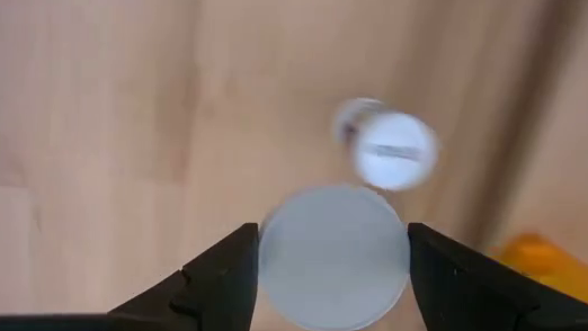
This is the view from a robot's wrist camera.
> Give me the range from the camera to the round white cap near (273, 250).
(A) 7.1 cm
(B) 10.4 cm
B
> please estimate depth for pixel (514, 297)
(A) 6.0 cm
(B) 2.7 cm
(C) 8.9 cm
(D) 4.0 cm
A
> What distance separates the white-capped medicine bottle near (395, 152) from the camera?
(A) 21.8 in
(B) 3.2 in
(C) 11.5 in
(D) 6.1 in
D
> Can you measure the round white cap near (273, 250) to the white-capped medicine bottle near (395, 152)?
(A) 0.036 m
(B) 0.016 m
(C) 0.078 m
C
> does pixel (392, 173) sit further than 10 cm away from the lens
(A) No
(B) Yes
B
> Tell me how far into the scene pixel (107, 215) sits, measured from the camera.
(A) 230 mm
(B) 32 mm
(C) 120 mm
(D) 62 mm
A
